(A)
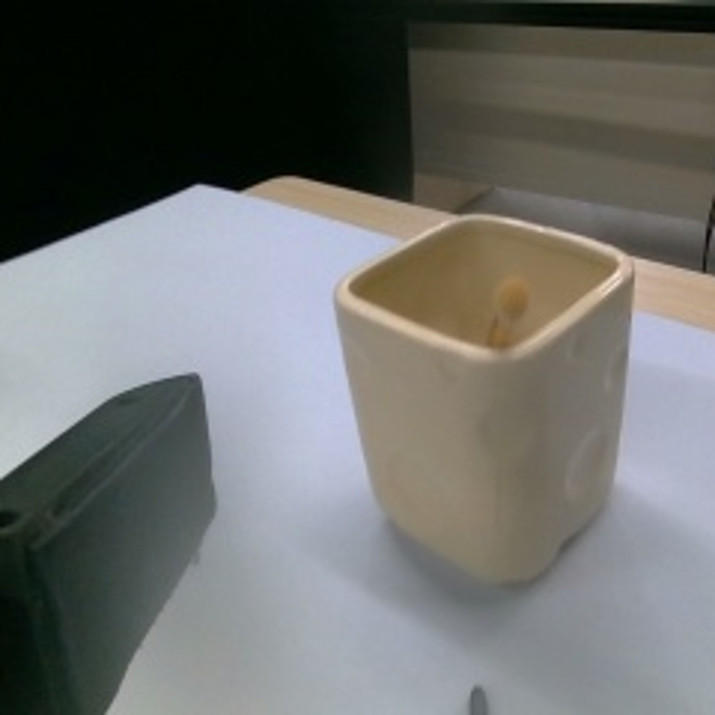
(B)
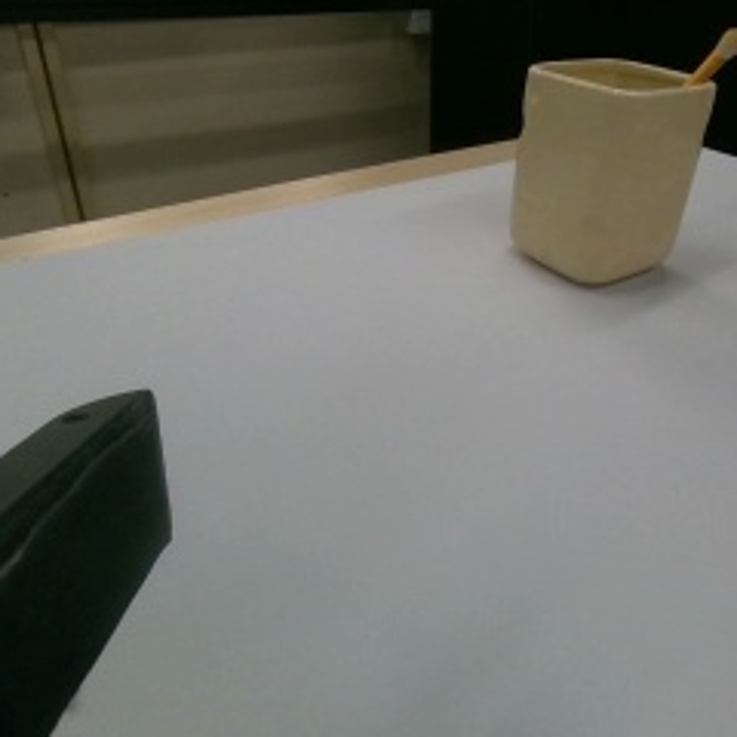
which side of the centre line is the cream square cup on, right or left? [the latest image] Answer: right
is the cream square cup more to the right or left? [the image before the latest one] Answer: right
